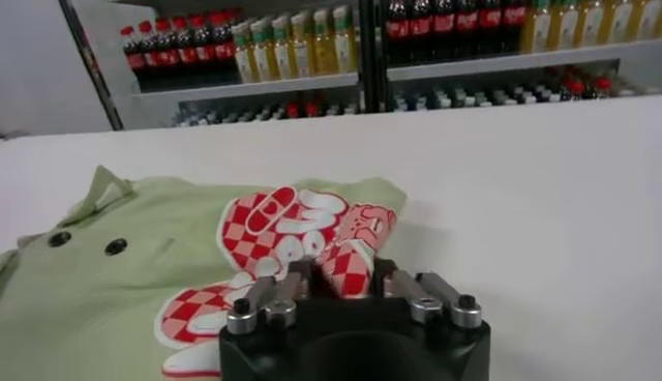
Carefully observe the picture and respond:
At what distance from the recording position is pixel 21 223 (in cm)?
35.2

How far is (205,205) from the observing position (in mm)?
332

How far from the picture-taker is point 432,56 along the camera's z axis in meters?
1.138

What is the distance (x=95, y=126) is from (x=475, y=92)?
2.182 metres

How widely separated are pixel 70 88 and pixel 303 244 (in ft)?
7.938

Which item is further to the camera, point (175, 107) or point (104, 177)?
point (175, 107)

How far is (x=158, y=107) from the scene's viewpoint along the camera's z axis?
4.842ft

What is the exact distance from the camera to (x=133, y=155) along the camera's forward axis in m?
0.491

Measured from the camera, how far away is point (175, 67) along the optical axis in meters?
1.259

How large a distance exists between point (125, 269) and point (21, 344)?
72 millimetres

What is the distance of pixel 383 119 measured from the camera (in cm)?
49.0

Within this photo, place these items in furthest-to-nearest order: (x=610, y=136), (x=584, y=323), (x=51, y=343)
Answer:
(x=610, y=136) > (x=51, y=343) > (x=584, y=323)

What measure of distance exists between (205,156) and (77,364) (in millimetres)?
291

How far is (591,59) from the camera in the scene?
1035mm

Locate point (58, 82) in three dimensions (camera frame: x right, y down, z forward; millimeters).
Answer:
(-1633, -647, 1983)

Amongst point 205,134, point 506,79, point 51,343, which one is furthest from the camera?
point 506,79

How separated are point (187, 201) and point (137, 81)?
1.257 meters

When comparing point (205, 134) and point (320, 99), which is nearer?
point (205, 134)

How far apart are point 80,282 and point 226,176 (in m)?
0.170

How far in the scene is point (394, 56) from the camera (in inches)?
44.98

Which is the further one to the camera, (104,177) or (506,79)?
(506,79)

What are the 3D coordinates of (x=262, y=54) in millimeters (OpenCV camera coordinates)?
(-257, -486, 1194)

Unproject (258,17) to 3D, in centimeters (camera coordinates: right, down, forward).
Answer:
(-31.9, -72.4, 139.8)
